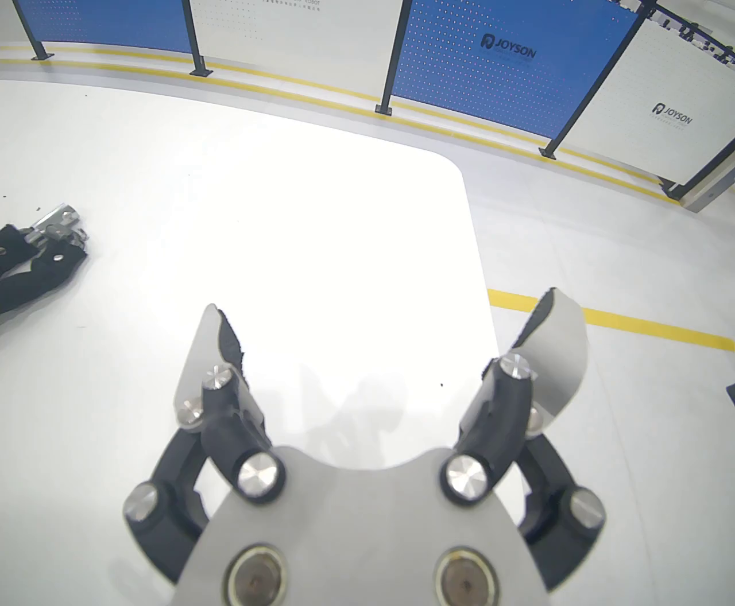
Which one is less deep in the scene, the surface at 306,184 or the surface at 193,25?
surface at 306,184
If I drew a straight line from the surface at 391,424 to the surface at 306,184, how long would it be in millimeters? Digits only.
273
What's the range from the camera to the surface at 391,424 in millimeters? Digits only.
196
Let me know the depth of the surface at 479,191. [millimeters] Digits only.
1680
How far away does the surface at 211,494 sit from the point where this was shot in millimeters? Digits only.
154
